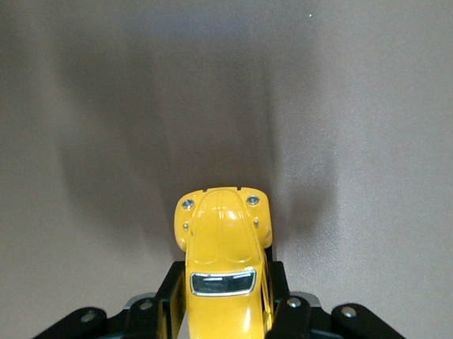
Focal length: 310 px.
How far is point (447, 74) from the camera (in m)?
0.14
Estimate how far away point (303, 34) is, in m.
0.14
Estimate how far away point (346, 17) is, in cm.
14.0
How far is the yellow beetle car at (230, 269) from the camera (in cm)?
13.0
